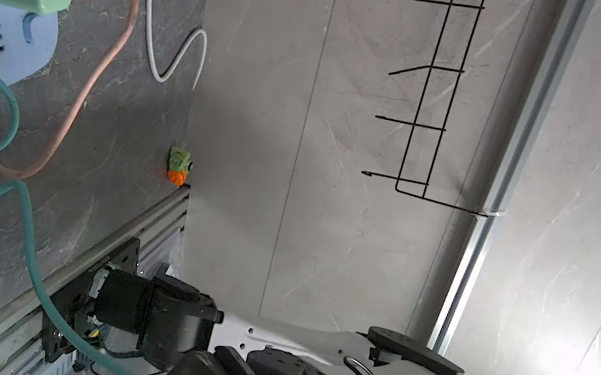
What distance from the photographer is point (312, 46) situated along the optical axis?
28.26 inches

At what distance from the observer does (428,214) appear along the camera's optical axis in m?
0.74

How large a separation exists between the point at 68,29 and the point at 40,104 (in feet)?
0.21

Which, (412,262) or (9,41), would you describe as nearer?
(9,41)

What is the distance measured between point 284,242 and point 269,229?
0.03 m

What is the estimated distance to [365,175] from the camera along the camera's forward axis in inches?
29.30

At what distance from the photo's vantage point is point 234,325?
45.6cm

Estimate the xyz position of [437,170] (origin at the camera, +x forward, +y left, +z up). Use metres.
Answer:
(0.729, -0.196, 0.019)

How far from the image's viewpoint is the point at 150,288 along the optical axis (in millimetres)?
469

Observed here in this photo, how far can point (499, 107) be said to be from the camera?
703 mm

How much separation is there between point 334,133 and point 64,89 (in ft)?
1.49

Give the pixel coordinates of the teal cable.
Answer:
(20, 193)

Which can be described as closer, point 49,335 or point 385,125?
point 49,335

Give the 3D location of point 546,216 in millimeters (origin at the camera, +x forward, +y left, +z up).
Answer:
(721, -342, -45)

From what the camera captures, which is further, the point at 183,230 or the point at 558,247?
the point at 183,230

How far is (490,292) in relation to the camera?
0.75m

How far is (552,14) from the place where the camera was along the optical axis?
675 millimetres

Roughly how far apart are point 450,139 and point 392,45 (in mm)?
154
